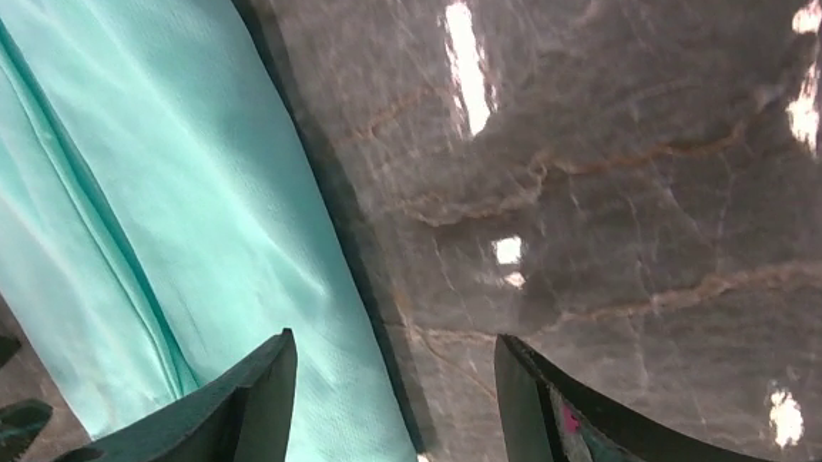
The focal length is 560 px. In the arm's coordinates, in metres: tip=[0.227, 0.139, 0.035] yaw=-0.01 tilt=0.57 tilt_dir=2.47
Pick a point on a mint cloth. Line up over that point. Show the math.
Mint cloth: at (137, 201)
Where the gripper would land: (432, 299)
Error right in the picture ≈ -0.106 m
Error up in the picture ≈ 0.017 m
Picture right, in the arm's axes = (cos(yaw), sin(yaw)) = (cos(-0.01), sin(-0.01)) = (1.000, -0.010)
Picture up, in the arm's axes = (-sin(yaw), cos(yaw)) = (0.010, 1.000)
Move = error right * picture right + error up * picture up = -0.106 * (1.000, -0.010) + 0.017 * (0.010, 1.000) = (-0.106, 0.018) m
Goal = tip + move = (0.227, 0.139) + (-0.106, 0.018) = (0.121, 0.157) m
Distance to move = sqrt((-0.106)^2 + 0.018^2) = 0.108 m
Lined up already (within 0.02 m)? 0.108 >= 0.02, so no
